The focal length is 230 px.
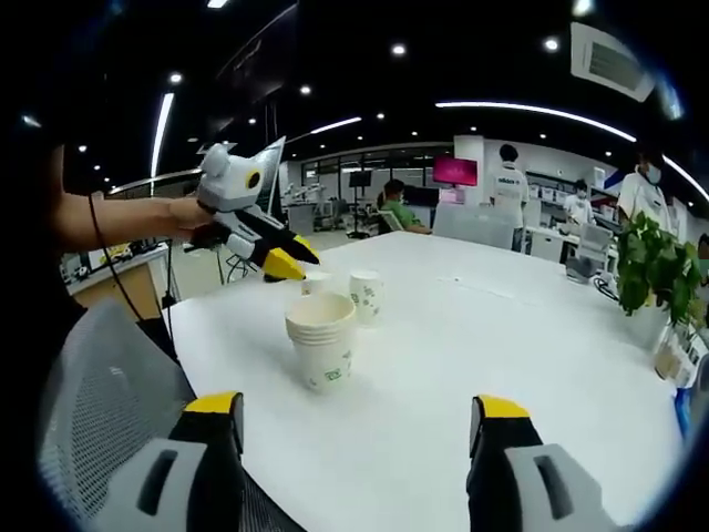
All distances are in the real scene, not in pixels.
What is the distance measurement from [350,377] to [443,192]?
3.177 meters

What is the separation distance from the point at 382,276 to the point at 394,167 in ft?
16.916

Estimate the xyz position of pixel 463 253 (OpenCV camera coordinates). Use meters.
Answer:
(0.439, -0.126, 0.875)

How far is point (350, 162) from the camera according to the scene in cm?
508.9

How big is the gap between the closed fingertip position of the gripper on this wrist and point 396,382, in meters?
0.165

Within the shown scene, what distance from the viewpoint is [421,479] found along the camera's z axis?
14.8cm

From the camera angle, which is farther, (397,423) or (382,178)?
(382,178)

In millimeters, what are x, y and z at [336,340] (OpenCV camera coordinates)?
(-20, 57, 231)

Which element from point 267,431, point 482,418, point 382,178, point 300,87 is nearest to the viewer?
point 482,418

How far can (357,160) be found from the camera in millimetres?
5050

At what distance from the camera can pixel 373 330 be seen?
38.6 cm

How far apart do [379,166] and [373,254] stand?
496.3 cm

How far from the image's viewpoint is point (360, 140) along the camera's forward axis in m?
4.880

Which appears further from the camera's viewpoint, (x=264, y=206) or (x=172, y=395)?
(x=264, y=206)

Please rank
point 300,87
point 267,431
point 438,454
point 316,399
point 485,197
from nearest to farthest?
point 438,454
point 267,431
point 316,399
point 300,87
point 485,197

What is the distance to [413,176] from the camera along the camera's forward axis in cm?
486.0

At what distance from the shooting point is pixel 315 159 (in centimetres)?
534.4

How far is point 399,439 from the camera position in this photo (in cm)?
19.4

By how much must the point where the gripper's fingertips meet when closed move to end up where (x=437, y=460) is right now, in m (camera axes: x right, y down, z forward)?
(0.065, 0.111, 0.037)

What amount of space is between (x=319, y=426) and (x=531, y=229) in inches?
109.97

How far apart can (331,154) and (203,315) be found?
5750 mm

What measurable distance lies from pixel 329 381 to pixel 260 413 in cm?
9.1

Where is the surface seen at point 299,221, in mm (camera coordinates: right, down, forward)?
(-1202, -1356, 4803)

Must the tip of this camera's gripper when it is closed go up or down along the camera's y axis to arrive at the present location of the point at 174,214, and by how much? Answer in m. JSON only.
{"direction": "up", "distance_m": 0.149}

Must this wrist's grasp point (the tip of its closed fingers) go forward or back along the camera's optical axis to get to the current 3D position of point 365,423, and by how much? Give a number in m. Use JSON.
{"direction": "forward", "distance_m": 0.088}

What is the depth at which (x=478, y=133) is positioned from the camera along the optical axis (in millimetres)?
3697

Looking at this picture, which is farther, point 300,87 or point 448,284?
point 300,87
